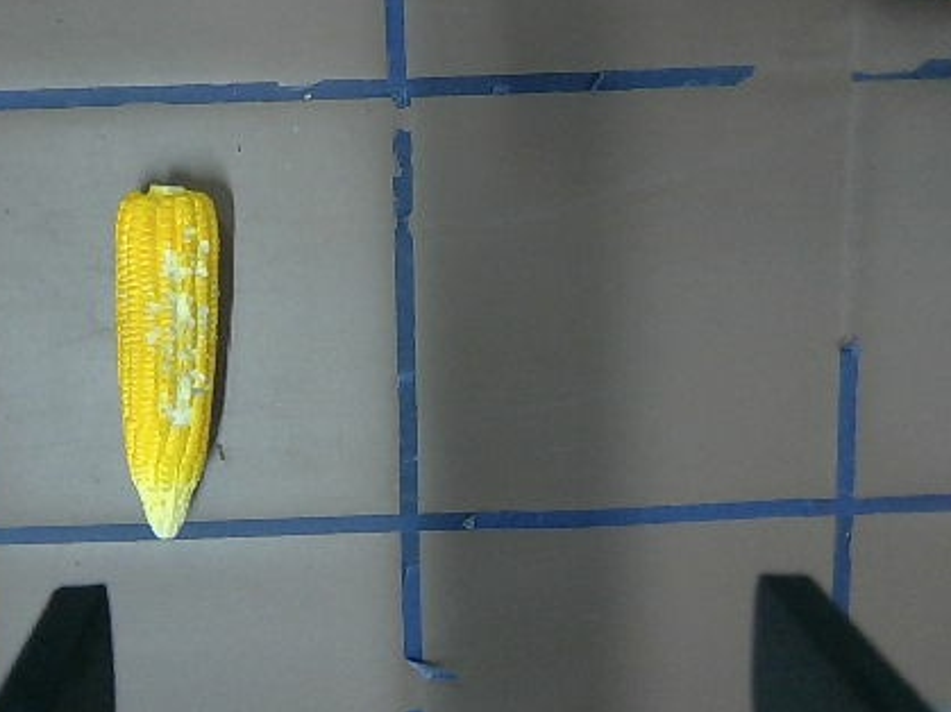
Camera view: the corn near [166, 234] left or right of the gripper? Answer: Left
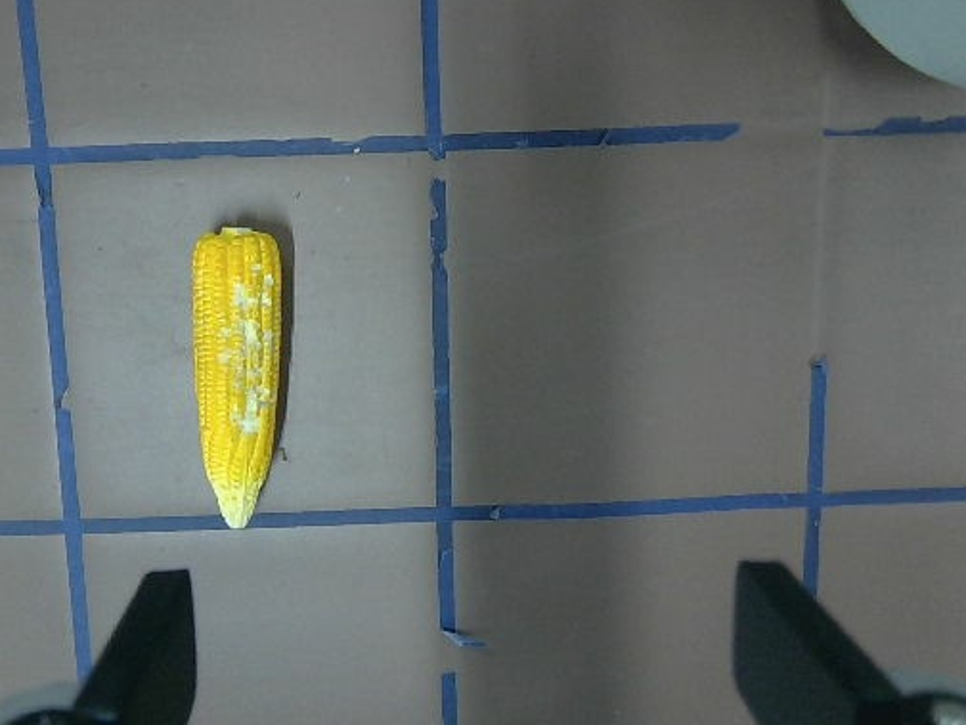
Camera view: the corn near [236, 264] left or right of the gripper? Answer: Left
